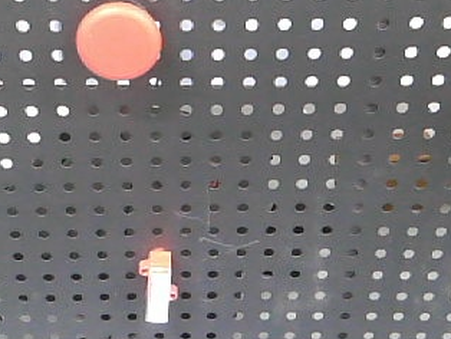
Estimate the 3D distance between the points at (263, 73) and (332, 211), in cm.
9.6
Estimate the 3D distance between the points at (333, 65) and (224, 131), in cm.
6.6
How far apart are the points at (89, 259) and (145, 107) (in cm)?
10.4
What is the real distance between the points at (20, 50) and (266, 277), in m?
0.195
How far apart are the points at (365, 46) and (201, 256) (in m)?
0.153
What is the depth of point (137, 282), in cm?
41.2
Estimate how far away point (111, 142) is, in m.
0.370
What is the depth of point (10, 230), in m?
0.393
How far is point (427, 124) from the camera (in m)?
0.368
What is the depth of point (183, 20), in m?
0.340
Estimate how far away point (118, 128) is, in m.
0.366
